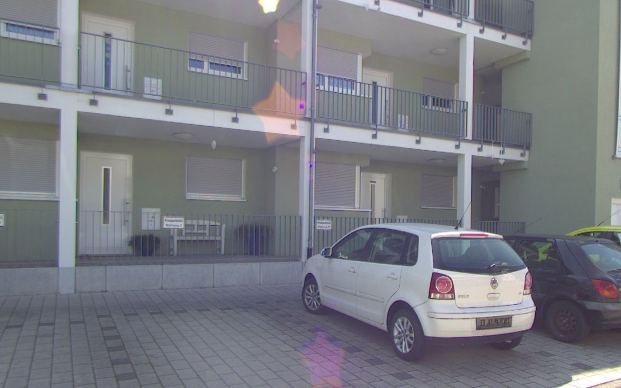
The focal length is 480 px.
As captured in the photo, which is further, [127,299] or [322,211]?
[322,211]

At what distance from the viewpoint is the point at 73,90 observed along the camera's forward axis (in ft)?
28.5

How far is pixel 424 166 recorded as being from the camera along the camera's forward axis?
49.7 ft

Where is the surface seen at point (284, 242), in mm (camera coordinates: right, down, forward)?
(-653, 1165, 12108)

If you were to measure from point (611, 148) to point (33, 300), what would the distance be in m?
13.3

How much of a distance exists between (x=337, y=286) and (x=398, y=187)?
27.9ft

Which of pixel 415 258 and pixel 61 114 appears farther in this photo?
pixel 61 114

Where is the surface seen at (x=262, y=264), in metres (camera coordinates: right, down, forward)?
(-1.02, 1.43, 10.14)

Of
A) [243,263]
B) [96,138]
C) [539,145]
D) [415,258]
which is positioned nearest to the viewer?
[415,258]

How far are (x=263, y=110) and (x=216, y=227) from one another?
11.1 ft

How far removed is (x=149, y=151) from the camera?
37.6 feet

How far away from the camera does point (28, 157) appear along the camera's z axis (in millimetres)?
9852

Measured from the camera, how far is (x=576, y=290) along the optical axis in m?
6.14

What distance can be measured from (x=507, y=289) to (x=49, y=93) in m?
7.86

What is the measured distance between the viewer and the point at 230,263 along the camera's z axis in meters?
9.81

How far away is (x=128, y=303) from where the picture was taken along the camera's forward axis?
23.7ft

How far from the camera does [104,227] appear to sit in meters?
11.1

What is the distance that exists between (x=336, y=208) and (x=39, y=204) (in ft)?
22.5

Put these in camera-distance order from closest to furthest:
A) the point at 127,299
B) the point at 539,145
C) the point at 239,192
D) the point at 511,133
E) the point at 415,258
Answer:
the point at 415,258 < the point at 127,299 < the point at 239,192 < the point at 539,145 < the point at 511,133

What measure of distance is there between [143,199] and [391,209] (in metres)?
7.11

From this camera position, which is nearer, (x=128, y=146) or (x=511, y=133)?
(x=128, y=146)

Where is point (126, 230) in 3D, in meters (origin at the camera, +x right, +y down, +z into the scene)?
(-4.27, 0.82, 11.27)

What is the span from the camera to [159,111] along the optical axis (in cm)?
934
